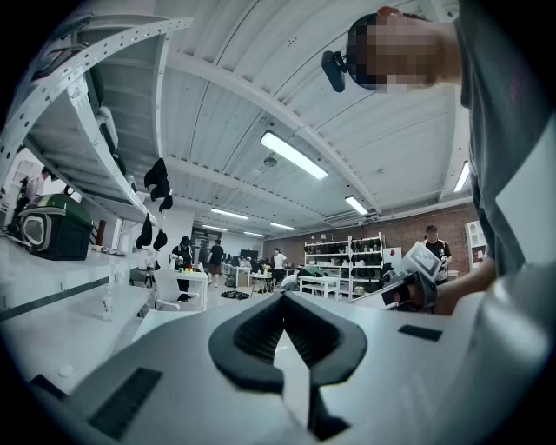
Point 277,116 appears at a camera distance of 1.25 m.
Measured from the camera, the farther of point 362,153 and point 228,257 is point 228,257.
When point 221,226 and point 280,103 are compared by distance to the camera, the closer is point 280,103.
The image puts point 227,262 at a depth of 4.81 m.
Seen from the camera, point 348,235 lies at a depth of 4.29 m.
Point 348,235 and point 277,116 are 4.22 m apart.
